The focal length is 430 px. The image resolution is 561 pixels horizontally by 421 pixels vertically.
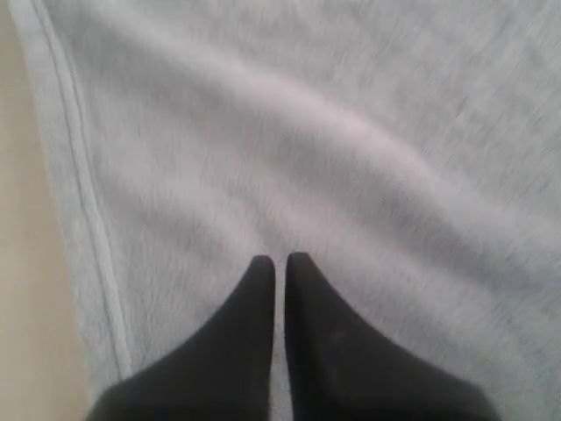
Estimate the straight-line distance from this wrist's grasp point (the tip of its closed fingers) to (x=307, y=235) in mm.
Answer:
89

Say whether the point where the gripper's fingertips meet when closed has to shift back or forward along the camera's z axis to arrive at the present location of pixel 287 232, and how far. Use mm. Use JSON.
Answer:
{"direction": "forward", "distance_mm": 89}

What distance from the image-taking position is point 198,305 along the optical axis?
208 millimetres

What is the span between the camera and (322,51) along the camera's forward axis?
22.9cm

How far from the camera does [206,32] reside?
0.803 feet

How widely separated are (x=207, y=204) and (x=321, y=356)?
0.160m

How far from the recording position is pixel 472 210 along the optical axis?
0.647ft

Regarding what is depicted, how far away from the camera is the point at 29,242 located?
9.12 inches

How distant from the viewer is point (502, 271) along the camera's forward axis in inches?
7.45

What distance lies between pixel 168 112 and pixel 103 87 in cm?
4.4

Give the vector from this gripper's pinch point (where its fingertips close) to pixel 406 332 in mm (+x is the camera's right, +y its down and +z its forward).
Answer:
(54, 30, 71)

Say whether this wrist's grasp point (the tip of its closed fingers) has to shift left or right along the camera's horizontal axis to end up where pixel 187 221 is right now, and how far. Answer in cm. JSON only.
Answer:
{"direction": "left", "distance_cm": 4.8}

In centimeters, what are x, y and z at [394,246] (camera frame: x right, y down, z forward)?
(5.3, 2.6, 19.9)

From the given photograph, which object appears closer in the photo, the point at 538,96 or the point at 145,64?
the point at 538,96

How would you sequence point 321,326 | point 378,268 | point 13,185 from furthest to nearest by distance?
point 13,185 > point 378,268 > point 321,326

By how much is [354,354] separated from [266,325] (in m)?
0.018

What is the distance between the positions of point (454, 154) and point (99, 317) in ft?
0.622

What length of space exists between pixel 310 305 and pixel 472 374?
133 mm

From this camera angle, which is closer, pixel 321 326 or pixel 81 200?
pixel 321 326

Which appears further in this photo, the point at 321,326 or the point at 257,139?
the point at 257,139

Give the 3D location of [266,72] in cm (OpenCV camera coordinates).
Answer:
(-0.6, -6.4, 23.2)

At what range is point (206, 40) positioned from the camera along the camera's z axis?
24.3 centimetres

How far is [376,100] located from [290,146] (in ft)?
0.160

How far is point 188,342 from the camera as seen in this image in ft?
0.237

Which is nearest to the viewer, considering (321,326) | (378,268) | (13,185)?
(321,326)

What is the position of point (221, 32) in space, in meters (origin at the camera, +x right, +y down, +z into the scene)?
(-0.032, -0.089, 0.243)

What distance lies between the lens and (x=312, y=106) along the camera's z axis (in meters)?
0.222
